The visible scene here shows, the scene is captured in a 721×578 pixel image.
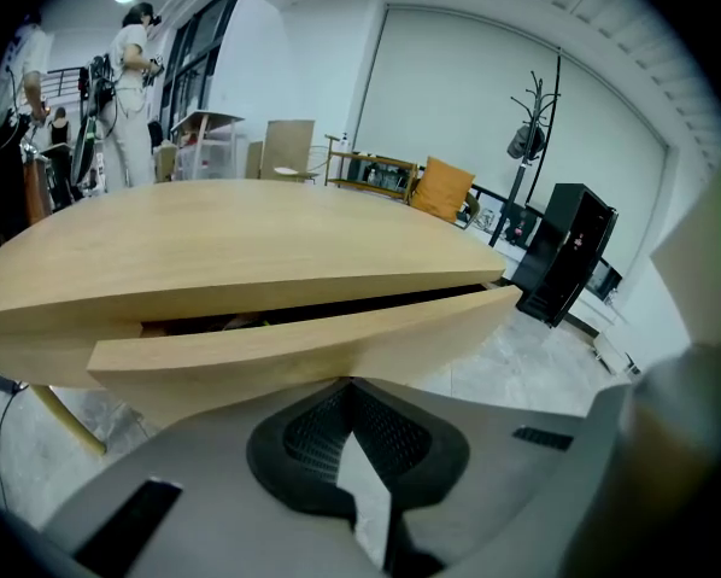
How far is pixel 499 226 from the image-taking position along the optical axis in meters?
1.127

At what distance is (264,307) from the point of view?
7.3 cm

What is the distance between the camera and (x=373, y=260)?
0.109 m

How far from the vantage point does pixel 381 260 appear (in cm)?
11.2

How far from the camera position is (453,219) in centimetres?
122.0

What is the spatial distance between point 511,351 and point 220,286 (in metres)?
1.119

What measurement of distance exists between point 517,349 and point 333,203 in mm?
1112

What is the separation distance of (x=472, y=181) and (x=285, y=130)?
1806mm

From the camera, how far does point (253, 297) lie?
0.068 metres

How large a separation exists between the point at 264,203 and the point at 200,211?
0.234 feet

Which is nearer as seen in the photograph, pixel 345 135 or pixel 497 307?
pixel 497 307

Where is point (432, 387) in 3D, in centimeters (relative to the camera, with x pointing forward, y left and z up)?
(52.3, -23.1, -31.5)

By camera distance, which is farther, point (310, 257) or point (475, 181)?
point (475, 181)

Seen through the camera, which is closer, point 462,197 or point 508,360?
point 508,360

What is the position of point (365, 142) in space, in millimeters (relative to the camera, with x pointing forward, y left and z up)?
(1476, -65, 1394)

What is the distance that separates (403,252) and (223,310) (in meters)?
0.118

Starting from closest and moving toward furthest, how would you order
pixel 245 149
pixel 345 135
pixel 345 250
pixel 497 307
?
pixel 345 250 → pixel 497 307 → pixel 345 135 → pixel 245 149

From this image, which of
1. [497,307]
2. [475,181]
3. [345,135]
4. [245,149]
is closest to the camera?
[497,307]

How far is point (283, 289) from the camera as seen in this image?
0.240ft

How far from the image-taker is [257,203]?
175 millimetres

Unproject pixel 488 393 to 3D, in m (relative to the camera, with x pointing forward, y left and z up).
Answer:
(0.531, -0.465, -0.375)

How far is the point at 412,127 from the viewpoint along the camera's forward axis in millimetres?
1282

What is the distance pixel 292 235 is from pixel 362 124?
6.551ft
